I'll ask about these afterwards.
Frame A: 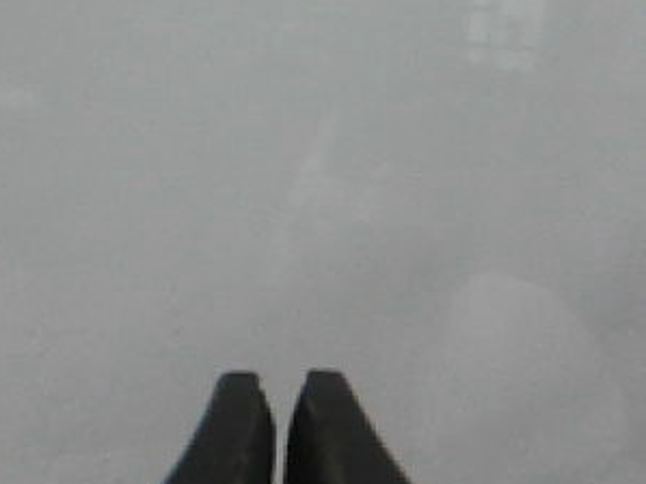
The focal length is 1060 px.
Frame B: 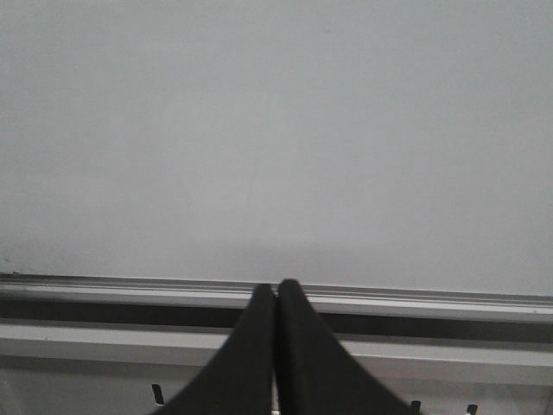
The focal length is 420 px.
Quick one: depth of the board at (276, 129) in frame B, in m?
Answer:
0.229 metres or so.
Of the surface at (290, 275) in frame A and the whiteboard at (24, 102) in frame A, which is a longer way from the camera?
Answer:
It's the surface at (290, 275) in frame A.
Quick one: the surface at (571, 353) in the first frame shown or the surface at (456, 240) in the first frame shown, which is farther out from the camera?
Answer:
It's the surface at (571, 353) in the first frame shown.
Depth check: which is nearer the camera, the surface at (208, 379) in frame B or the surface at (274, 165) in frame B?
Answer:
Pretty sure it's the surface at (208, 379) in frame B.
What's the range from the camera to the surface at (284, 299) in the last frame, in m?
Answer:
Around 0.100 metres.
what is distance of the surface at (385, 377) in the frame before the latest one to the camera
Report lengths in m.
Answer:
0.283 metres.
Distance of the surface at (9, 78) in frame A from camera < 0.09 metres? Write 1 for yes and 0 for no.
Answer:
0
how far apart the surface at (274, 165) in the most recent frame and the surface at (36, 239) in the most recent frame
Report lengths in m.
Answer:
My estimate is 0.166 metres.
